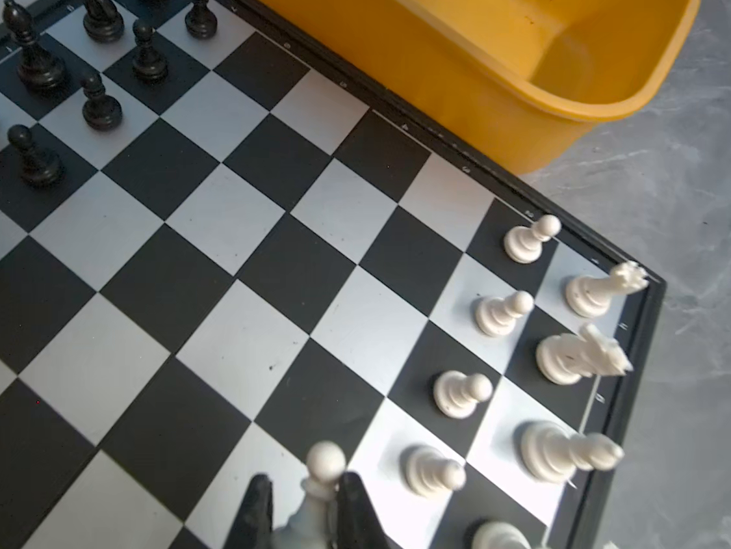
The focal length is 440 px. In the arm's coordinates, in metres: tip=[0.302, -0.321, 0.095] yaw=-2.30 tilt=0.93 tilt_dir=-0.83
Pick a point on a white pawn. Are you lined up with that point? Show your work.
White pawn: pixel (308, 531)
Going straight down, the gripper lands at: (302, 501)
Error right in the picture ≈ 0.000 m
Error up in the picture ≈ -0.004 m
Picture right, in the arm's axes = (cos(yaw), sin(yaw)) = (cos(-2.30), sin(-2.30)) = (-0.666, -0.746)
Picture up, in the arm's axes = (-sin(yaw), cos(yaw)) = (0.746, -0.666)
Move = error right · picture right + error up · picture up = 0.000 · (-0.666, -0.746) + (-0.004) · (0.746, -0.666) = (-0.003, 0.003) m
New position = tip + move = (0.302, -0.321) + (-0.003, 0.003) = (0.299, -0.318) m
Length of the move = √((-0.003)² + 0.003²) = 0.004 m
Lined up (within 0.02 m)? 0.004 < 0.02, so yes
